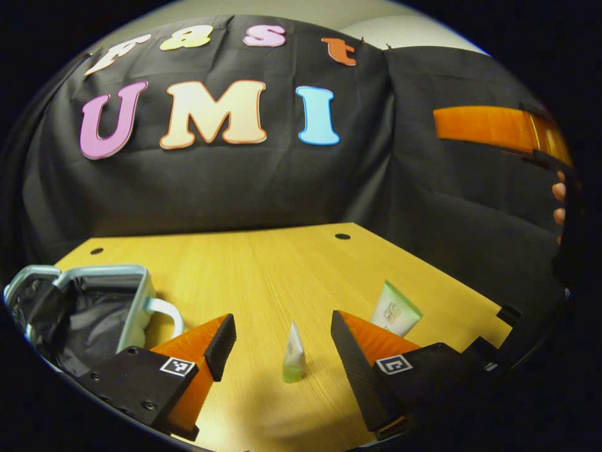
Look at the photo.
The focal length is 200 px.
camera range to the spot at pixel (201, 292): 33cm
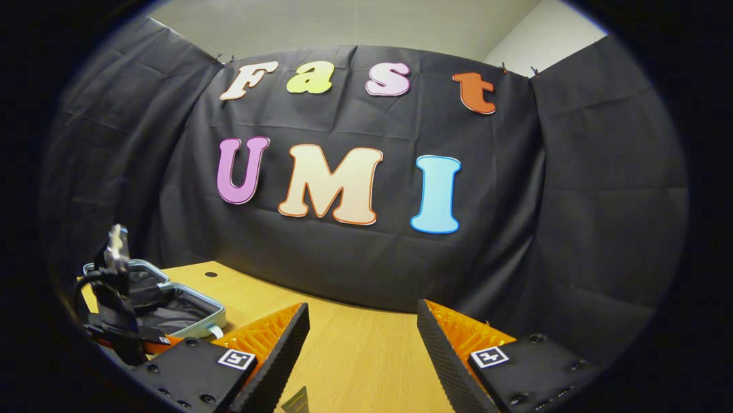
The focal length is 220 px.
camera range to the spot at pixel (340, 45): 84cm
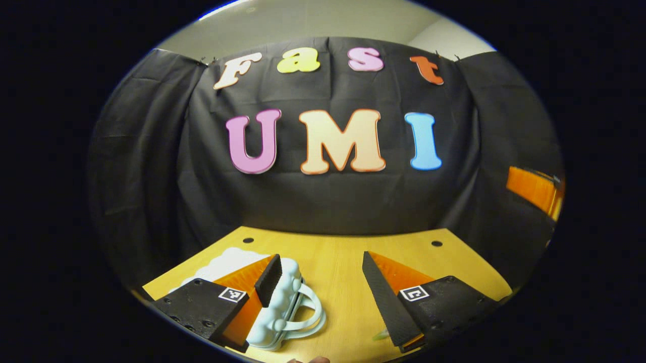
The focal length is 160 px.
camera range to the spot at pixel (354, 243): 64cm
